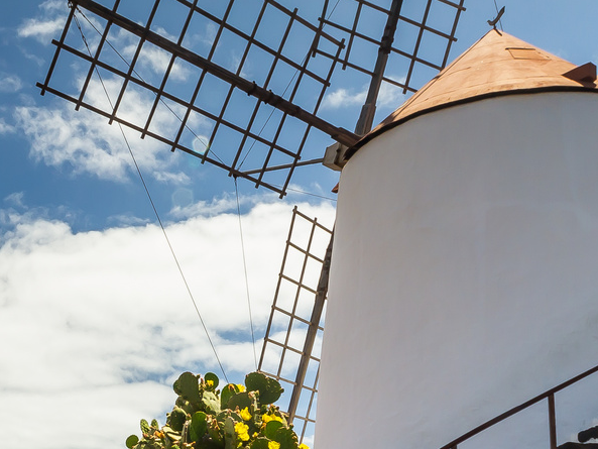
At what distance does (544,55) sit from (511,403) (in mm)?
5498

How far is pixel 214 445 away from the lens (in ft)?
23.1

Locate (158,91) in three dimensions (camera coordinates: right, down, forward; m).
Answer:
(-2.25, -2.07, 12.68)

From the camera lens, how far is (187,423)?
7034mm

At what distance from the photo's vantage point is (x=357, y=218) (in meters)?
11.6

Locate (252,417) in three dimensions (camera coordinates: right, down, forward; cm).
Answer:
(-45, 180, 744)

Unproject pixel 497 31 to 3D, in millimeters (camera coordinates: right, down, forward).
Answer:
(2965, -2965, 13825)

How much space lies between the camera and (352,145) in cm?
1235

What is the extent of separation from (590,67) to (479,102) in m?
1.44

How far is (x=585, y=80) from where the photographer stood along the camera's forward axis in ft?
36.1

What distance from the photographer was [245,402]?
762 centimetres

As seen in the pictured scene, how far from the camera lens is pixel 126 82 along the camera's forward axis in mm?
12421

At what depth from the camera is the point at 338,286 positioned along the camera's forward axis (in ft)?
38.0

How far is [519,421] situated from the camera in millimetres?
9257
